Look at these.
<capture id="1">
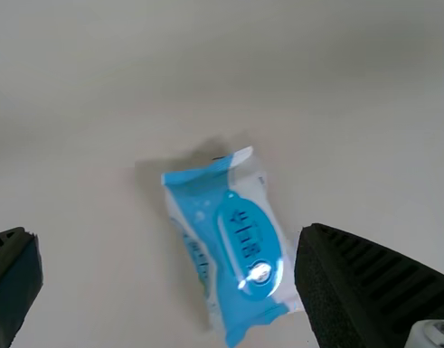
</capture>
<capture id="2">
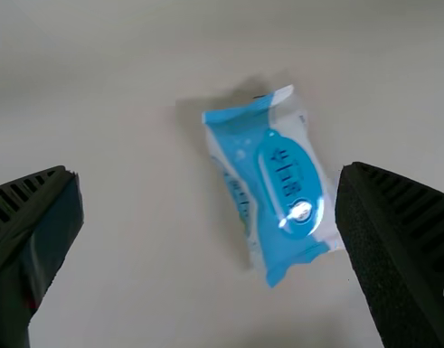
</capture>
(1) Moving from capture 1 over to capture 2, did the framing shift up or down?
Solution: Down.
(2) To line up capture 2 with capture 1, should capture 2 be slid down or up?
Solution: Down.
